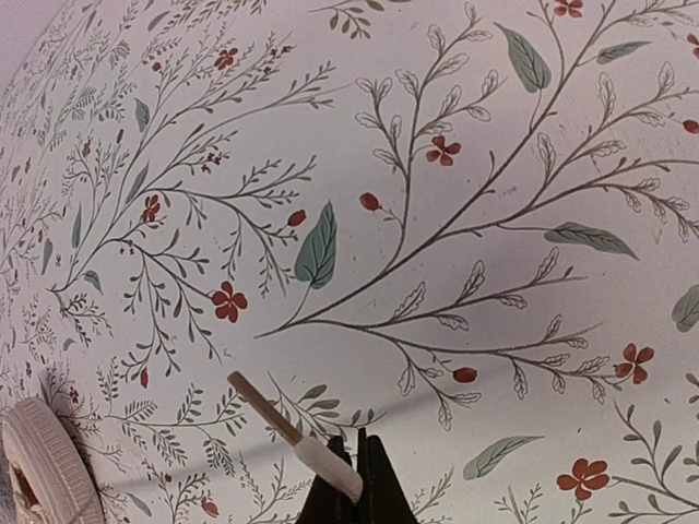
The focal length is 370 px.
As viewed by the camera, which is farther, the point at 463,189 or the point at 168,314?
the point at 168,314

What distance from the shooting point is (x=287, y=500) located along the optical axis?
0.469ft

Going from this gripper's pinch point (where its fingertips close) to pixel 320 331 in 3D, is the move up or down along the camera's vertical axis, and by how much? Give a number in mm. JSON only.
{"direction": "up", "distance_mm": 25}

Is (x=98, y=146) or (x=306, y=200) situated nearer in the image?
(x=306, y=200)

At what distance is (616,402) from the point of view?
0.329ft

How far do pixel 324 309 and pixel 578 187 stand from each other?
0.338ft

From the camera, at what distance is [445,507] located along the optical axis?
0.119 m

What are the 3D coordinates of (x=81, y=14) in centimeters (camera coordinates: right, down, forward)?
(-28.8, -26.2, 26.4)

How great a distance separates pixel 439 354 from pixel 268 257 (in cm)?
7.8

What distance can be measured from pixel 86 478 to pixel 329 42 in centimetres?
32.5

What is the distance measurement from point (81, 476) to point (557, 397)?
0.305 m

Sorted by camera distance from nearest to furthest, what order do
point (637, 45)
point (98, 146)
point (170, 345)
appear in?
point (637, 45)
point (170, 345)
point (98, 146)

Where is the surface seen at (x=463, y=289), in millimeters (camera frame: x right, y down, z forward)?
(38, 10, 123)

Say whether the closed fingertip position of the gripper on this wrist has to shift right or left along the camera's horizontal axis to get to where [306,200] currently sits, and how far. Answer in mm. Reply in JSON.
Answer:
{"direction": "left", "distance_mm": 19}

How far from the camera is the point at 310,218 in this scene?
0.146 meters

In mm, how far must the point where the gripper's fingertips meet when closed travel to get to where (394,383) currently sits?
40

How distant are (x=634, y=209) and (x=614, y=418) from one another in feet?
0.241

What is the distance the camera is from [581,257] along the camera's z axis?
10.9cm

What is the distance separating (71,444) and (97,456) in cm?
2.5

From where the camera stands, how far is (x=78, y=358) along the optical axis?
0.208 meters

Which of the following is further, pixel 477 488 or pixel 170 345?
pixel 170 345

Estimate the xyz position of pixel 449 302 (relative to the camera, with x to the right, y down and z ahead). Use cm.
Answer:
(3.4, 1.5, 12.5)

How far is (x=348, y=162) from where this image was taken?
141 millimetres

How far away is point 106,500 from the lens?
0.198 metres

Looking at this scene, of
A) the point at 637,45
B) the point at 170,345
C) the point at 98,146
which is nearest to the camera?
the point at 637,45

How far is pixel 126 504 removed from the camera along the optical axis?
0.617ft

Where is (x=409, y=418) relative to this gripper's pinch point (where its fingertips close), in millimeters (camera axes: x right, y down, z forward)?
(20, 6, 34)
